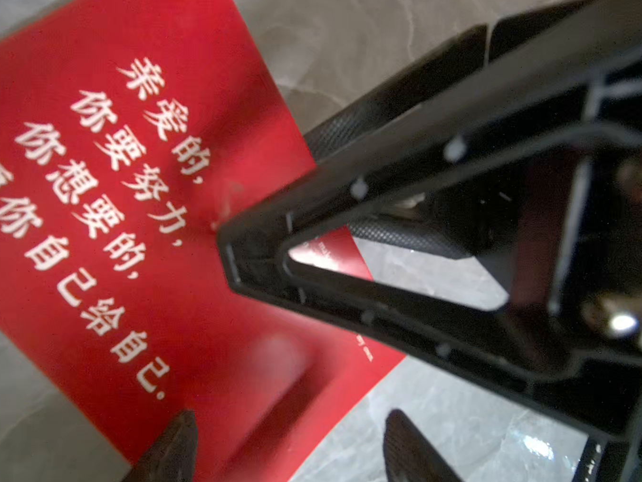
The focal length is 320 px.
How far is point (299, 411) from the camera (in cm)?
11.4
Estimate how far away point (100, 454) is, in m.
0.088
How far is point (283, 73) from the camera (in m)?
0.115
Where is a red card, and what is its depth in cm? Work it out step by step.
Location: (63, 166)
Opposite edges: (20, 349), (279, 95)
Span in pixels = √((279 − 20)² + (349 − 95)²) = 363 px
Physical span ≈ 10.2 cm
Depth = focal length × physical span ÷ span in pixels = 320 × 10.2 ÷ 363 = 9.0 cm
